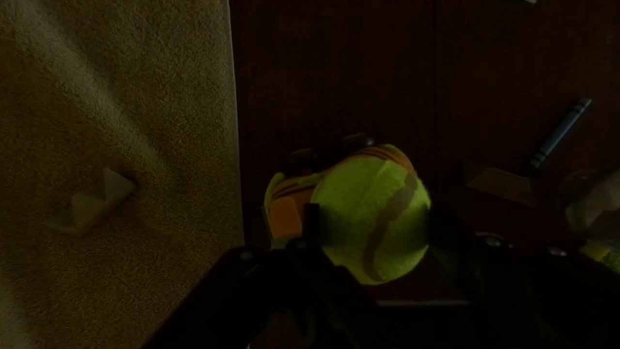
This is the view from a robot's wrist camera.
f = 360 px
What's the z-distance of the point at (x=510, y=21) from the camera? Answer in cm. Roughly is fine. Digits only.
30
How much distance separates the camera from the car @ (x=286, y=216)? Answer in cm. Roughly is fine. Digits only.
24
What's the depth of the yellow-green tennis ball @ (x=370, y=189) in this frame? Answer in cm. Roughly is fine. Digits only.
16
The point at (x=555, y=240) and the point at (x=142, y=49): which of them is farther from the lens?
point at (x=555, y=240)
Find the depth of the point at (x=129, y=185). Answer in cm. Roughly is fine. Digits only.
27
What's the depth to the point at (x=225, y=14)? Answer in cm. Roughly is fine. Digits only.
27
